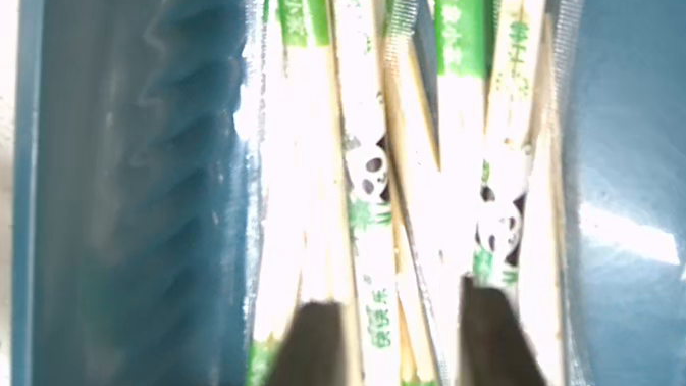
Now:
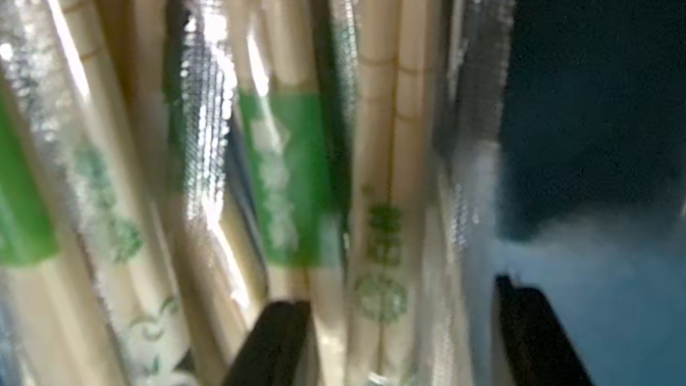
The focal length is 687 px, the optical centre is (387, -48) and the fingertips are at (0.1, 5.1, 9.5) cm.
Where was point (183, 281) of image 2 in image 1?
[385, 86]
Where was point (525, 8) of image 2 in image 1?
out of view
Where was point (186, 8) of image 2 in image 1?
out of view
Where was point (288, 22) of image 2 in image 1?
out of view
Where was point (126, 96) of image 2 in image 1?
out of view
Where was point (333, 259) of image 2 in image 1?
[479, 69]
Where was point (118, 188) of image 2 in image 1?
[364, 9]
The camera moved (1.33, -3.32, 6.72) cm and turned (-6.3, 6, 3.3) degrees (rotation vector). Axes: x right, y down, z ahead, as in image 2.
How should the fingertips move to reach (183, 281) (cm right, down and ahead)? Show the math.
Same point in image 1: (385, 86)
Lens distortion: small
With the camera's turn undone = (385, 86) rotated by (6.3, -6, -3.3) degrees = (319, 11)
Disparity in y = 11 - 281 = -270 px
Pixels from centre = 11 - (-48) = 59 px
Depth = (focal length * move down - pixels from centre * move ahead) / disparity = (687 * (-3.32) - 59 * 6.72) / (-270) = (-2280.84 - 396.48) / (-270) = -2677.32 / (-270) = 9.9 cm
Right of the camera ≈ -3.0 cm
Down from the camera ≈ 4.4 cm
Offset = (right, down, depth) - fingertips = (-3.0, 4.4, 9.9) - (0.1, 5.1, 9.5) = (-3.1, -0.7, 0.4) cm
Between the fingers? maybe
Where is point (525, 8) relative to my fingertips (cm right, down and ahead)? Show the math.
Same point in image 1: out of view, so can't triangulate
Depth ≈ 9.2 cm
Right of the camera = (x - centre x) * depth / focal length = (525 - 387) * 9.2 / 687 = 1.8 cm
Down from the camera = (y - centre y) * depth / focal length = (8 - (-48)) * 9.2 / 687 = 0.7 cm
Offset = (right, down, depth) - fingertips = (1.8, 0.7, 9.2) - (0.1, 5.1, 9.5) = (1.7, -4.4, -0.3) cm
Between the fingers? no
